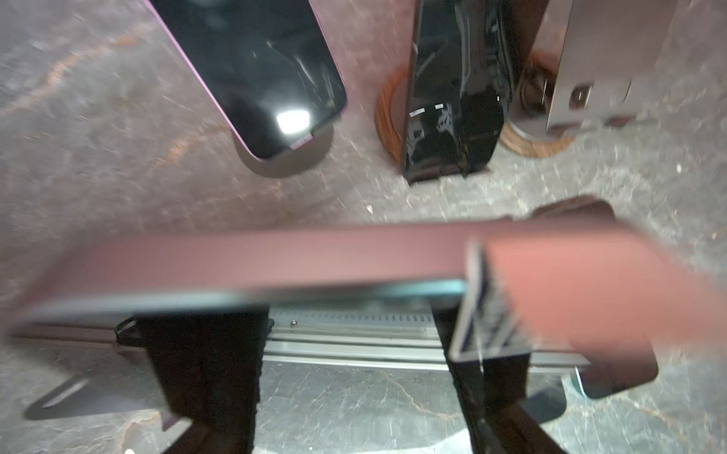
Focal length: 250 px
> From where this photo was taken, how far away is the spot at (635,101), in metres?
0.176 m from the camera.
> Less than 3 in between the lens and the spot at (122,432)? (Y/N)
N
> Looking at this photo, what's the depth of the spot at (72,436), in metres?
Approximately 0.183 m.
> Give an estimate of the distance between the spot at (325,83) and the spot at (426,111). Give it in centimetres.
~6.3 cm
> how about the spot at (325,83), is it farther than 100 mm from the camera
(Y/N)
Y
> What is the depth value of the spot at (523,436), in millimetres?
Close to 61 mm.
